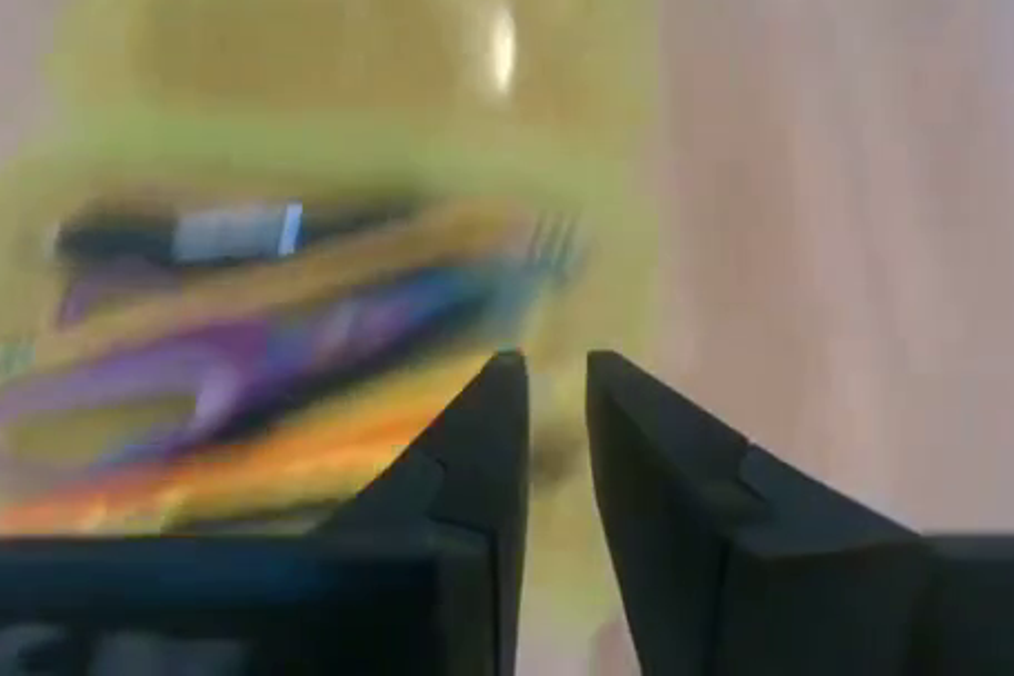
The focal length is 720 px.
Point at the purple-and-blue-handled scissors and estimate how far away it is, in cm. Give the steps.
Position in the image: (241, 361)
Edges: (213, 325), (239, 415)
Apparent size = √((239 − 213)² + (415 − 325)²) = 94 px
Physical size ≈ 3.1 cm
Depth = focal length × physical size / apparent size = 720 × 3.1 / 94 = 23.7 cm
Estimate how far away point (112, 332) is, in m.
0.235
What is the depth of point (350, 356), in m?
0.234
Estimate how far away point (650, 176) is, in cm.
26.4
